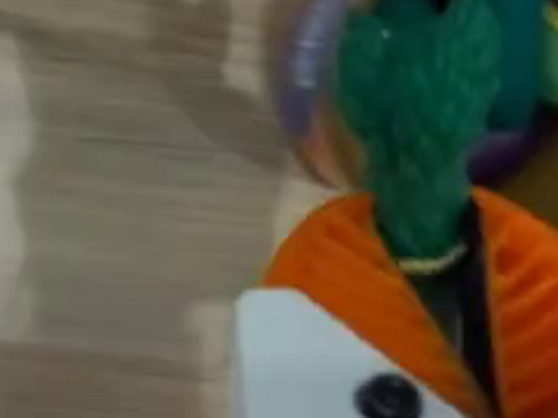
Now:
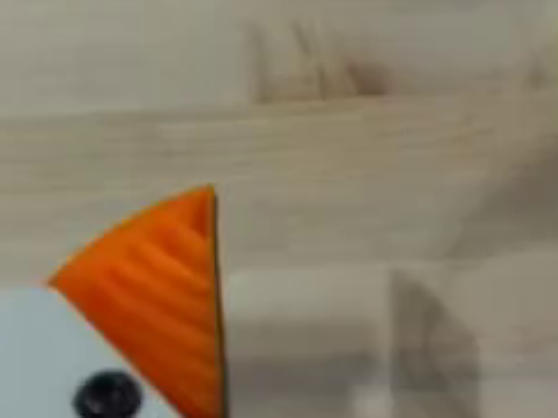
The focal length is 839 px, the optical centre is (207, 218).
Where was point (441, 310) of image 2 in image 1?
out of view
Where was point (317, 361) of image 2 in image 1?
out of view
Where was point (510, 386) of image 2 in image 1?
out of view
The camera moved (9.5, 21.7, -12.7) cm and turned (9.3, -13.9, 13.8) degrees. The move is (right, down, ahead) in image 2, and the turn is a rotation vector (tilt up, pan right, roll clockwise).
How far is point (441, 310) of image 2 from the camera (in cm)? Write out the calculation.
In image 1: out of view, so can't triangulate
Depth ≈ 46.6 cm
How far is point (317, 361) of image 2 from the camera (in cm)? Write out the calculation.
In image 1: out of view, so can't triangulate
Depth ≈ 46.0 cm
